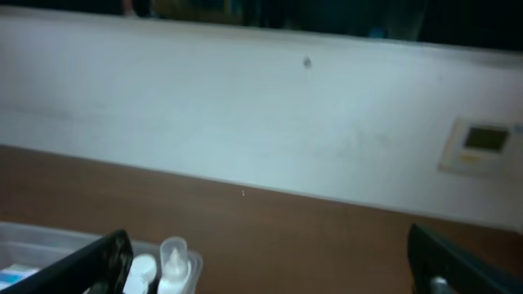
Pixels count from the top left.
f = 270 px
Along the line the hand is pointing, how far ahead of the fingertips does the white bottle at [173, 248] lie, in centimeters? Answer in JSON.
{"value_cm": 15.7}
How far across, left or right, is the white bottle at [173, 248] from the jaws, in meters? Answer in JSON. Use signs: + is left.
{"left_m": 0.101}
